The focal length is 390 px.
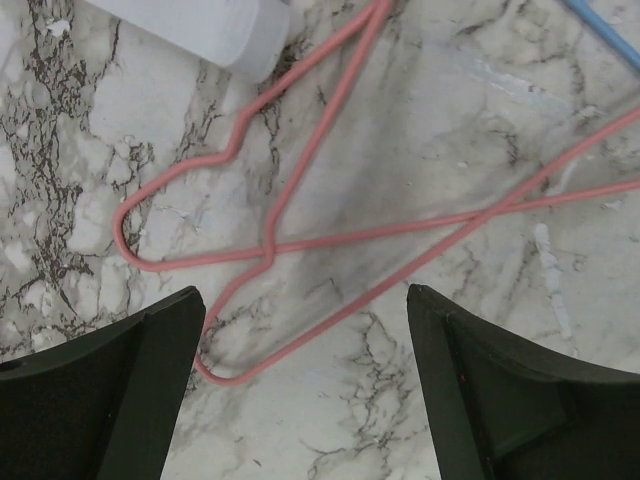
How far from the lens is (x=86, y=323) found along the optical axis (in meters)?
0.207

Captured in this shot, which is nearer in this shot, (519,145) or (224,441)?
(519,145)

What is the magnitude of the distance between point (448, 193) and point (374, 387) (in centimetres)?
10.9

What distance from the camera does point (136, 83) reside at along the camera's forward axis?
16.7 centimetres

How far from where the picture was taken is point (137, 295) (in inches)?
7.88

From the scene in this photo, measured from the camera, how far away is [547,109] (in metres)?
0.161

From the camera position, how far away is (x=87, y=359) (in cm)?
7.9

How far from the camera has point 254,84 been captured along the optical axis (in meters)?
0.164

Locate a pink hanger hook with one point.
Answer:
(200, 260)

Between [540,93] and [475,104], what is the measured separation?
0.086 ft

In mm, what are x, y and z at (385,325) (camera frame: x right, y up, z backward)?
(31, -40, -197)

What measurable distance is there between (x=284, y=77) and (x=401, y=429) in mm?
191

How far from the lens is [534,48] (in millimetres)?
154

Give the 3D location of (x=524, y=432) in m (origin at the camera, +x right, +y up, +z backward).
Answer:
(0.034, -0.031, -0.065)

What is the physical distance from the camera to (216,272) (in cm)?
19.3

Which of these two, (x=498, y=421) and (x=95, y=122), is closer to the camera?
(x=498, y=421)

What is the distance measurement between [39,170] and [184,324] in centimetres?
12.0

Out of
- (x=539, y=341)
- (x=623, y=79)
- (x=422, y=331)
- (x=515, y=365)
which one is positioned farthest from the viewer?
(x=539, y=341)
